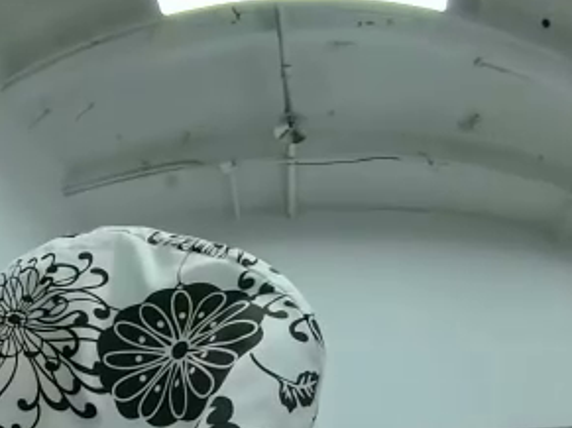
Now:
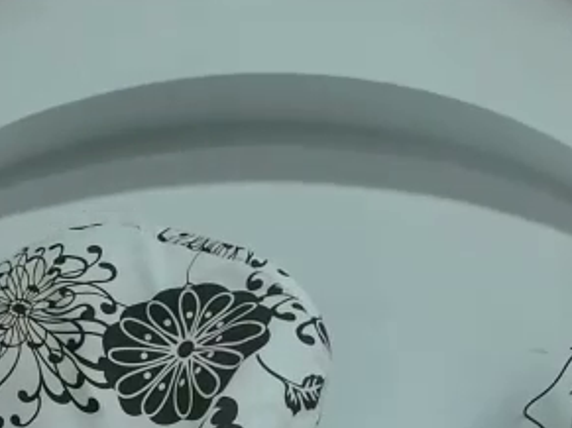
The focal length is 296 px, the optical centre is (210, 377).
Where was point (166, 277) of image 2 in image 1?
[157, 279]
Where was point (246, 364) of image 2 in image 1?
[240, 362]
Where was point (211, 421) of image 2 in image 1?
[207, 420]
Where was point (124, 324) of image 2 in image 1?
[118, 328]
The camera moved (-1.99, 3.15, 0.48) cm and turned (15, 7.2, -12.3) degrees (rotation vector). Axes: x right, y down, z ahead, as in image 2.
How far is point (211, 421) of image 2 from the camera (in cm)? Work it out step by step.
Match in image 1: (207, 420)
Lens distortion: small
With the camera's turn undone = (207, 420) rotated by (-15, -7.2, 12.3) degrees = (149, 499)
Shift in y = 499 - 421 = 78 px
Pixels from centre = 499 - 377 = 122 px
Depth = (focal length · move down - pixels from centre · move ahead) / shift = (296 · 3.15 - 122 · 0.48) / 78 = (932.4 - 58.56) / 78 = 873.84 / 78 = 11.2 cm
